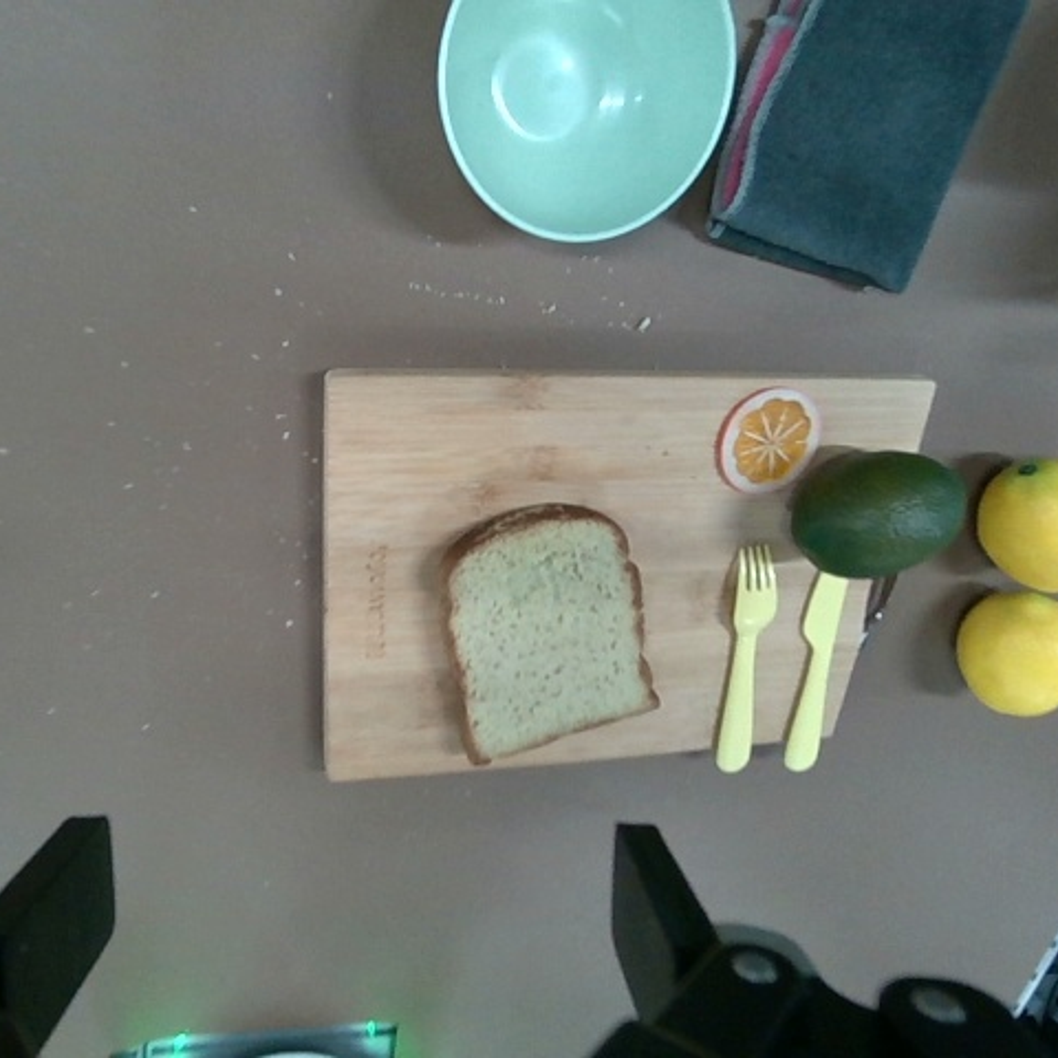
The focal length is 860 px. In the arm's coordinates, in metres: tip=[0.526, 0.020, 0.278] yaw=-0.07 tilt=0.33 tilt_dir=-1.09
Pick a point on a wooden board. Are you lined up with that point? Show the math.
Wooden board: at (433, 452)
Going straight down, the gripper lands at: (295, 436)
Offset right in the image ≈ 0.066 m
Offset up in the image ≈ -0.010 m
Image right, in the arm's axes = (cos(yaw), sin(yaw)) = (cos(-0.07), sin(-0.07)) = (0.998, -0.070)
Image up, in the arm's axes = (-sin(yaw), cos(yaw)) = (0.070, 0.998)
Move = offset right × image right + offset up × image up = 0.066 × (0.998, -0.070) + (-0.010) × (0.070, 0.998) = (0.065, -0.015) m
Goal = tip + move = (0.526, 0.020) + (0.065, -0.015) = (0.591, 0.005) m
Distance to move = √(0.065² + (-0.015)²) = 0.067 m
Lined up (within 0.02 m)? 0.067 ≥ 0.02, so no
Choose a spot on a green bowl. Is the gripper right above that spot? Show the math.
Green bowl: at (585, 109)
Going straight down, the gripper lands at: (295, 436)
Offset right in the image ≈ 0.134 m
Offset up in the image ≈ 0.145 m
Image right, in the arm's axes = (cos(yaw), sin(yaw)) = (cos(-0.07), sin(-0.07)) = (0.998, -0.070)
Image up, in the arm's axes = (-sin(yaw), cos(yaw)) = (0.070, 0.998)
Move = offset right × image right + offset up × image up = 0.134 × (0.998, -0.070) + 0.145 × (0.070, 0.998) = (0.144, 0.135) m
Goal = tip + move = (0.526, 0.020) + (0.144, 0.135) = (0.670, 0.155) m
Distance to move = √(0.144² + 0.135²) = 0.197 m
Lined up (within 0.02 m)? 0.197 ≥ 0.02, so no
